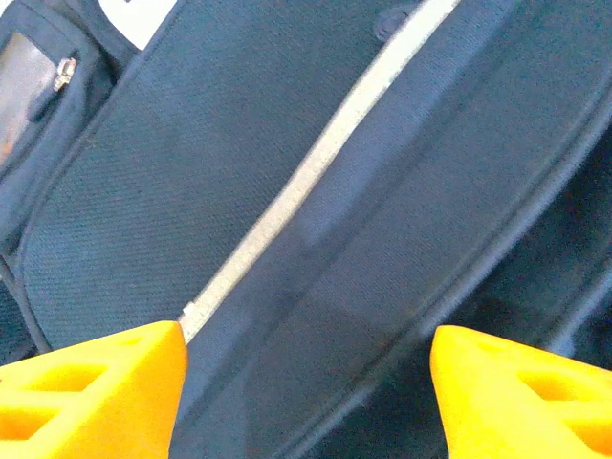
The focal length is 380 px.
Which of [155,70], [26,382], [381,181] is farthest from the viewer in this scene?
[155,70]

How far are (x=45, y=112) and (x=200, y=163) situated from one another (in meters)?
0.117

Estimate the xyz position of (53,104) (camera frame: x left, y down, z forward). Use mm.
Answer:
(134, -65, 197)

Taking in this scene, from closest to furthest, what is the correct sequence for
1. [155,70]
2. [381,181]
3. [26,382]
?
[26,382], [381,181], [155,70]

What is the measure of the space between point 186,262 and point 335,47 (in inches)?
3.77

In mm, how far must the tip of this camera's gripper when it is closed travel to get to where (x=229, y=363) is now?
42

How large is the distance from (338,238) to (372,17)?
8.0cm

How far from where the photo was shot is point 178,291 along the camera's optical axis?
142 mm

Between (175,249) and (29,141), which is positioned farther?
(29,141)

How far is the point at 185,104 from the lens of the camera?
15.4 centimetres

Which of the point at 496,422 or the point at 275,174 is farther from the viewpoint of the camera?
the point at 275,174

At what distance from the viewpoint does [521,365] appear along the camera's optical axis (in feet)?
0.232

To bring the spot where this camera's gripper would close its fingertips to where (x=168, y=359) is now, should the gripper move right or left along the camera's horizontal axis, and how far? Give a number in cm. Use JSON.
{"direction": "left", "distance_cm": 3.2}

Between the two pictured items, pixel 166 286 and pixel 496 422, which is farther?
pixel 166 286

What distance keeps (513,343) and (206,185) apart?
0.112m

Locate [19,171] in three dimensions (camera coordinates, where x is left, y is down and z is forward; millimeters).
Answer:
(148, -29, 192)

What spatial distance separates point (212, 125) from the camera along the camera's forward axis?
0.147m

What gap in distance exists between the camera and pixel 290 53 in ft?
0.459

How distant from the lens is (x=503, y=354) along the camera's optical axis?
0.074m

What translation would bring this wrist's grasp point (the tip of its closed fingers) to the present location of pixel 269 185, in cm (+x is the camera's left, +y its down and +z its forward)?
(1.4, -4.5, 3.8)

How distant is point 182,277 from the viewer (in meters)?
0.141

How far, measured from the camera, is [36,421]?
0.060 metres

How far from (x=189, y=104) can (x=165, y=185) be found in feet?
0.115

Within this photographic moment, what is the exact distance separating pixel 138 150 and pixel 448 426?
151 millimetres

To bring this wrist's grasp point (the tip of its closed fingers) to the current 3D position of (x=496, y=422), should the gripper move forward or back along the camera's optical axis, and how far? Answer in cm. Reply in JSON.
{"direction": "back", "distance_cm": 3.1}

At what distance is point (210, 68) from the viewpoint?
0.500 ft

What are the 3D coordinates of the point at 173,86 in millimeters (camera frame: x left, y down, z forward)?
(56, -60, 158)
